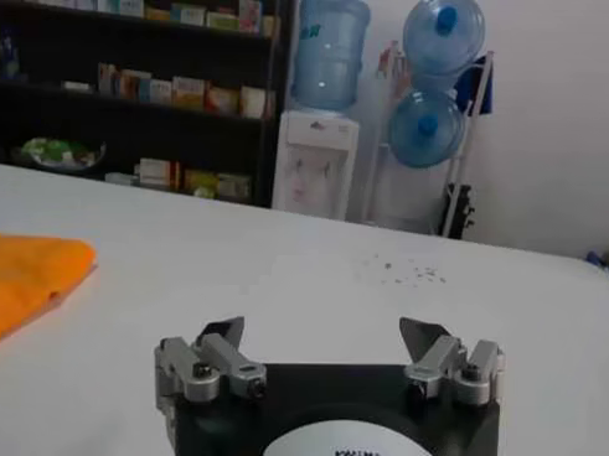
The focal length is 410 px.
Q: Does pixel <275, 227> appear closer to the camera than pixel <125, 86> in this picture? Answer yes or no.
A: Yes
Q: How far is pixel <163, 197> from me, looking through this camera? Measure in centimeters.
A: That's 68 centimetres.
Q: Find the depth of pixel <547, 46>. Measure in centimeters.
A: I'd estimate 166 centimetres.
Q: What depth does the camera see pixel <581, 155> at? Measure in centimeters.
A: Estimated at 178 centimetres.
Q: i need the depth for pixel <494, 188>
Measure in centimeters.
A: Looks like 187 centimetres.
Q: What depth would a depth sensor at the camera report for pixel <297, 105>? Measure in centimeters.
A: Roughly 171 centimetres.
